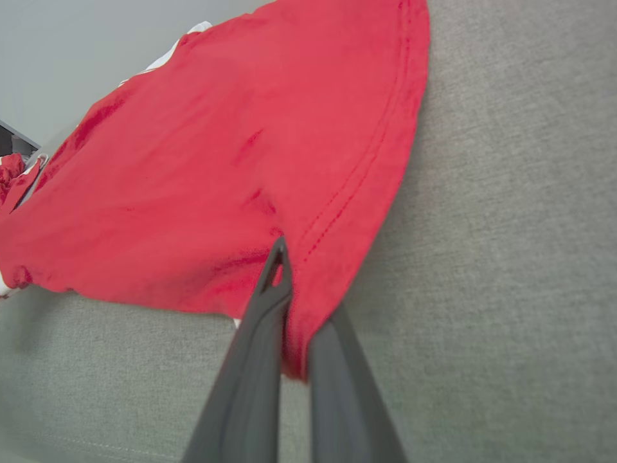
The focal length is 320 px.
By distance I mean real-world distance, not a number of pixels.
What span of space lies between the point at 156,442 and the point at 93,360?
83 millimetres

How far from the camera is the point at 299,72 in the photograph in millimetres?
209

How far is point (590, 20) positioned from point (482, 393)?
174 mm

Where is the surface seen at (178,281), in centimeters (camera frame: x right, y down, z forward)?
(-7.3, 2.8, 17.2)

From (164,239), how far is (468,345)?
0.17 meters

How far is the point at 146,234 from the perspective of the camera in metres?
0.20

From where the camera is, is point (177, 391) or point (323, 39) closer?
point (177, 391)

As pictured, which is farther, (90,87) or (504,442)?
(90,87)

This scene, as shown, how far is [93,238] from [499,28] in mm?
286

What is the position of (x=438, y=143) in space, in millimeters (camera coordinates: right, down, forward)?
(61, -41, 149)

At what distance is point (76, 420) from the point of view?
0.615 feet

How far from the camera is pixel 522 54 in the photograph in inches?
5.89

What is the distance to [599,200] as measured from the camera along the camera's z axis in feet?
0.37

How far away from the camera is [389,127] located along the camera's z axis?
0.515ft

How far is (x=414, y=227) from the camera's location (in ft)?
0.45

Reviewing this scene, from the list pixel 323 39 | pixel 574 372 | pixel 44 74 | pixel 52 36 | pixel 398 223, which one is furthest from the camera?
pixel 44 74

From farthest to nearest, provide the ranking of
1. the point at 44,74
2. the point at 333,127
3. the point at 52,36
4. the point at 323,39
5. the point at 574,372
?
the point at 44,74 > the point at 52,36 > the point at 323,39 > the point at 333,127 > the point at 574,372

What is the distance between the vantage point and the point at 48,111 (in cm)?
87.9

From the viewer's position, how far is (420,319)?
0.400 feet

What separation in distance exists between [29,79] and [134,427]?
1.04 metres

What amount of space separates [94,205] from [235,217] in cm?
13.7

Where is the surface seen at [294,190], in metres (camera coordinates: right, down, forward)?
(-0.007, -0.019, 0.142)

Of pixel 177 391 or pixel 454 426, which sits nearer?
pixel 454 426
